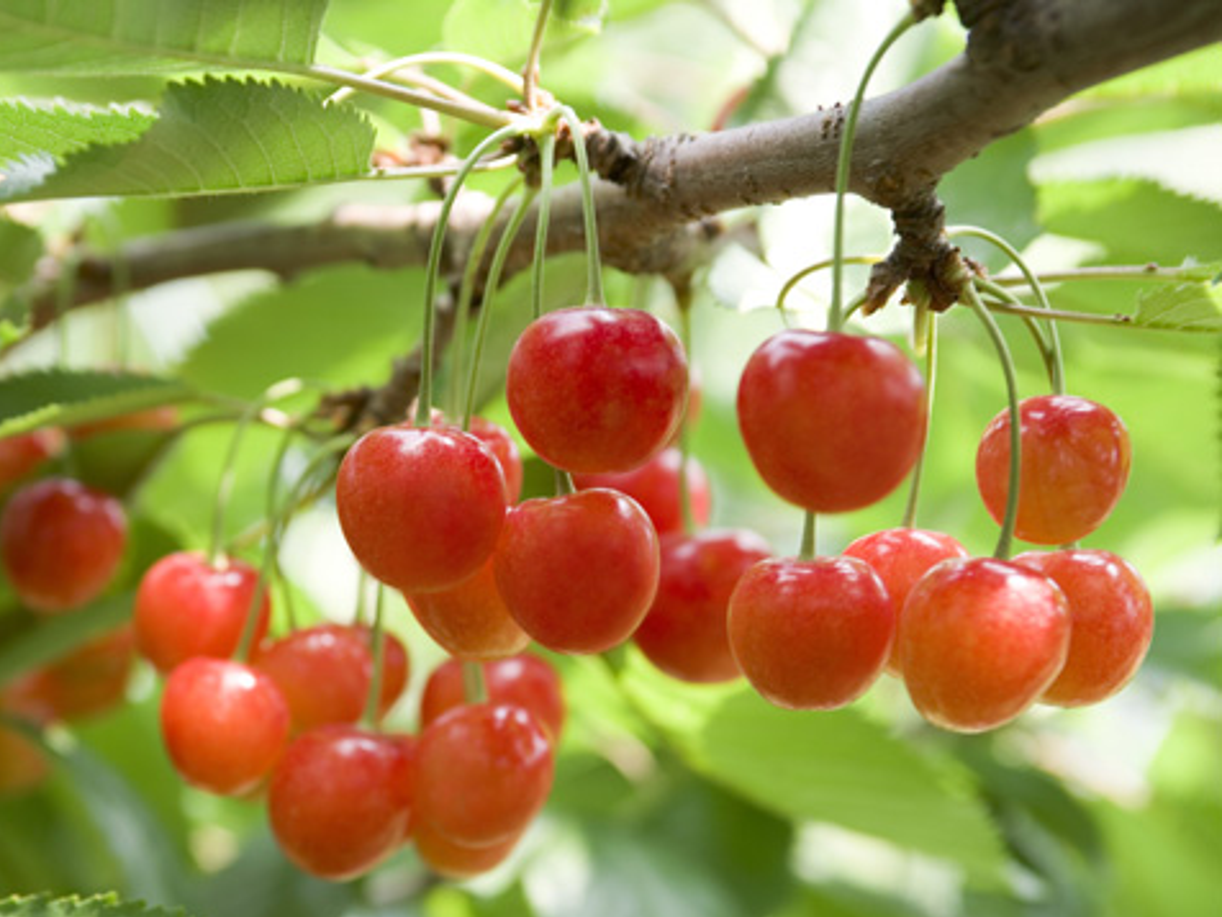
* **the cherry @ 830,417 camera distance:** 26.9 cm
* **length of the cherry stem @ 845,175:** 3.8 cm
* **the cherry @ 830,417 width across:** 2.1 cm
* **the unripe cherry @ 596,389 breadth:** 2.2 cm
